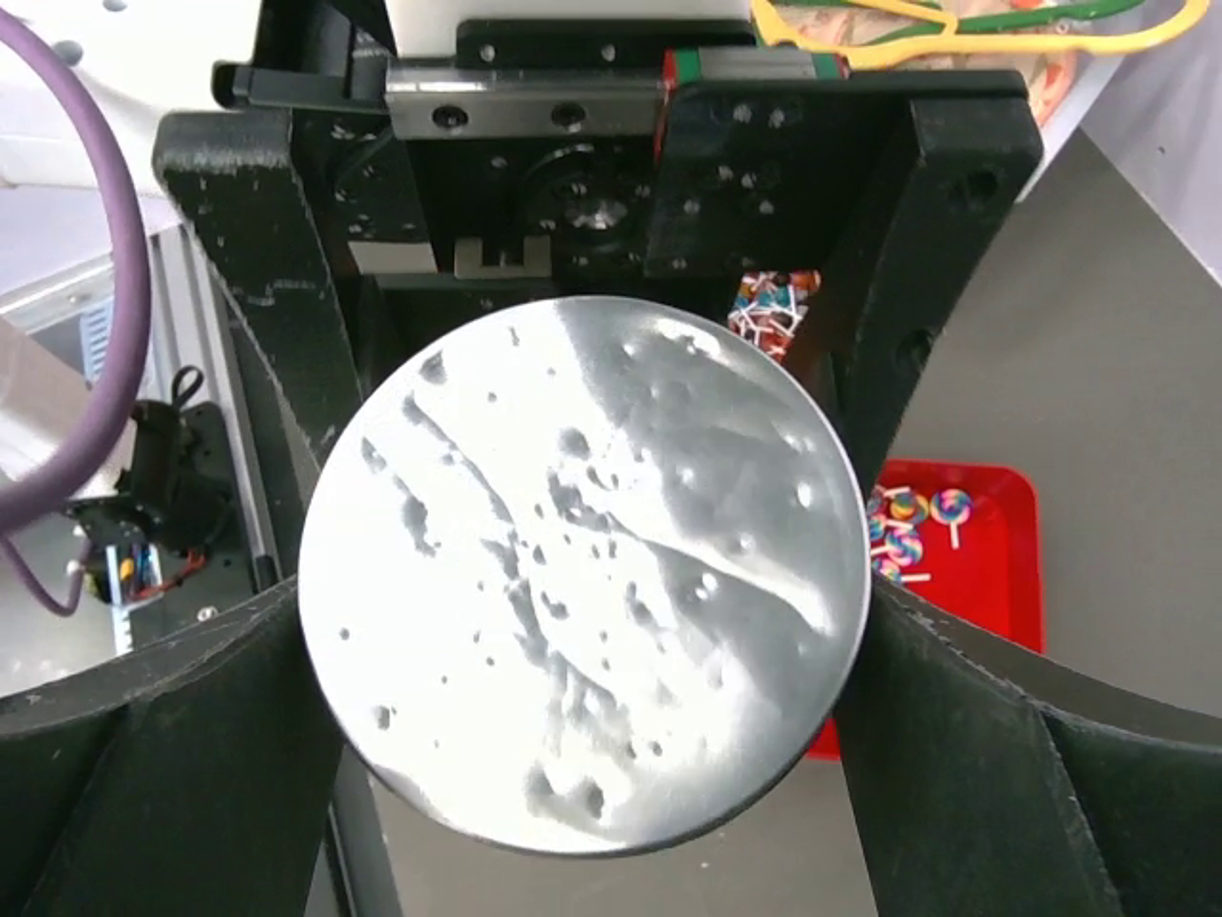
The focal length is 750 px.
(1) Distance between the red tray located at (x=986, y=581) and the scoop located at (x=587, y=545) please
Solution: Looks like 46.6 centimeters.
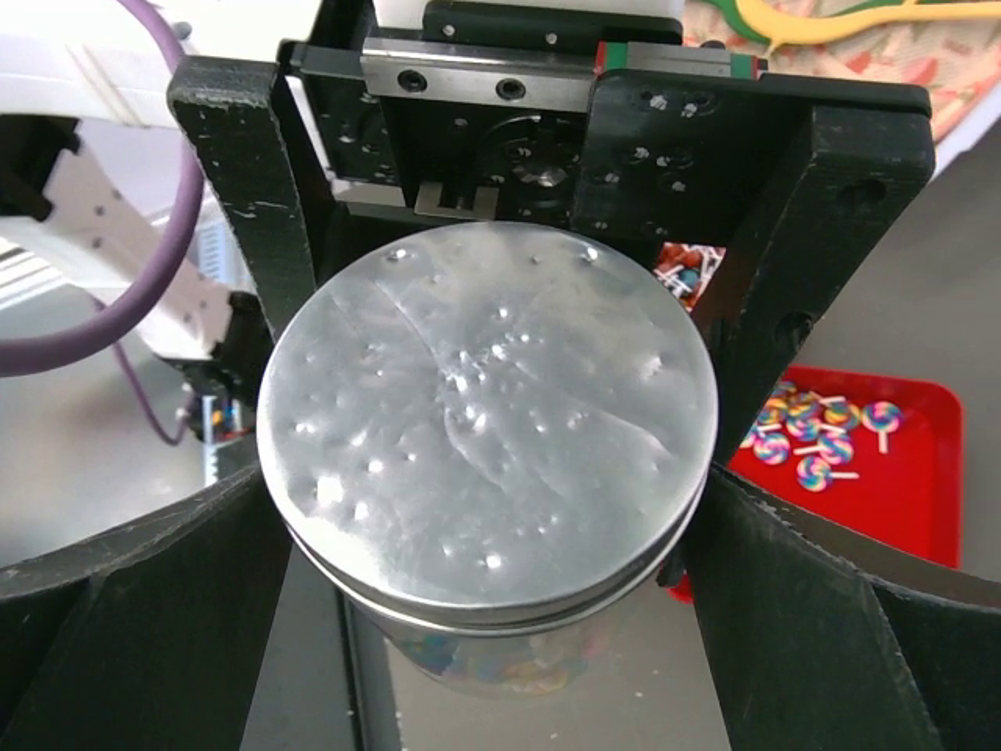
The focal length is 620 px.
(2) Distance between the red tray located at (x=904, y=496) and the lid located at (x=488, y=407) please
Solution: Looks like 46.8 centimeters.
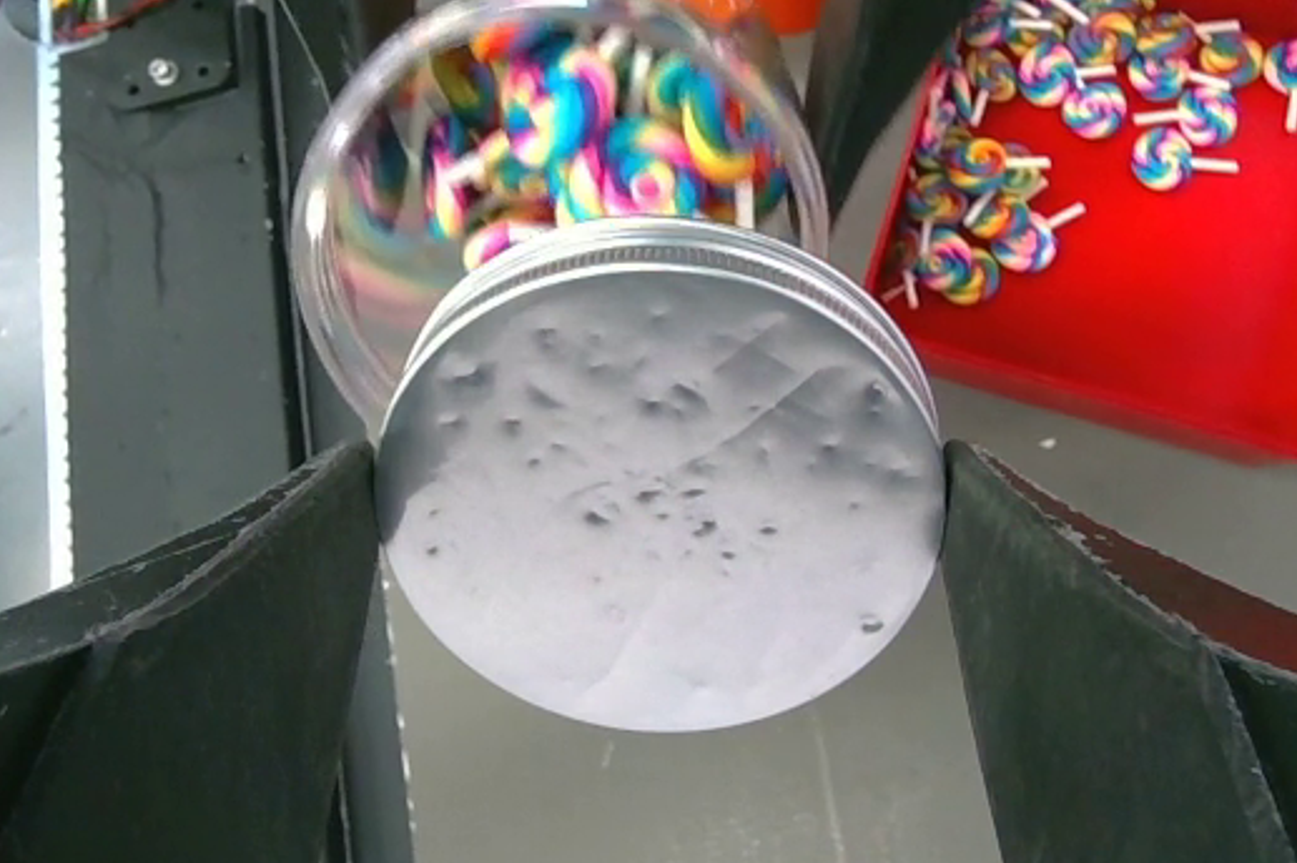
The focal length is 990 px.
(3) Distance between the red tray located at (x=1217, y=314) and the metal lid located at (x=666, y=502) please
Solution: Looks like 34.9 centimeters.
